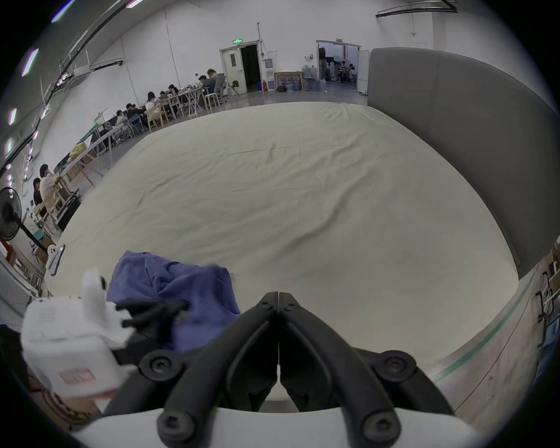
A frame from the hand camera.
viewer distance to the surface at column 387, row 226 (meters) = 0.297
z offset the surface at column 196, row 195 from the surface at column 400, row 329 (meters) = 0.223
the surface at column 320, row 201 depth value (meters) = 0.352
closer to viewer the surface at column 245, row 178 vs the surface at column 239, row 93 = surface at column 245, row 178
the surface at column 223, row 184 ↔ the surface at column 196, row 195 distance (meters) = 0.076
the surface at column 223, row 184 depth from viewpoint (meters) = 0.422
